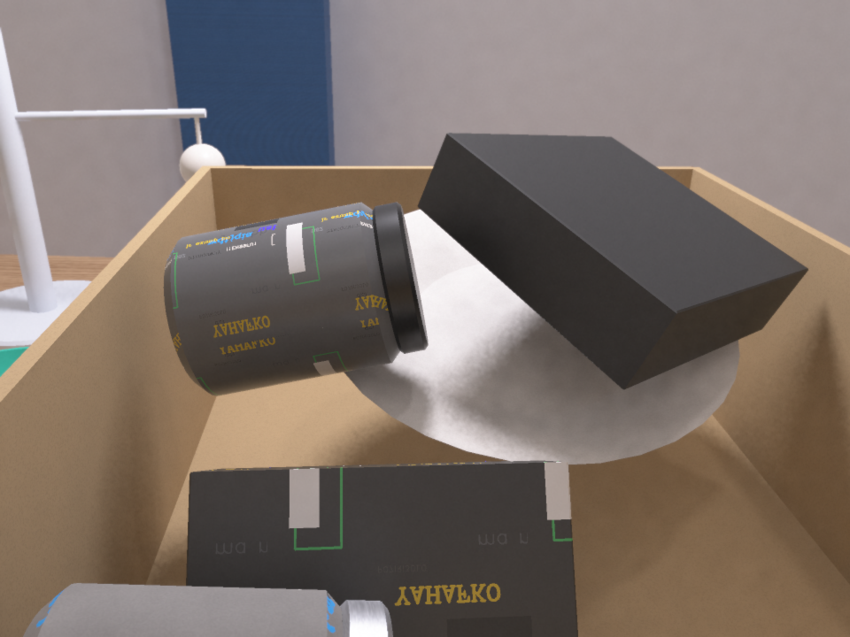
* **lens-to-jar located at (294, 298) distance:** 0.34 m.
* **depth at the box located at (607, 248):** 0.34 m.
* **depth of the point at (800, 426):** 0.45 m.
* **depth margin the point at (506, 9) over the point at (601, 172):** 1.92 m.
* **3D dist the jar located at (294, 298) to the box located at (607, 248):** 0.15 m.
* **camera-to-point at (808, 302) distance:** 0.44 m.
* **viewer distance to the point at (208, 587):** 0.23 m.
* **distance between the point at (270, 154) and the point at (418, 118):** 0.54 m.
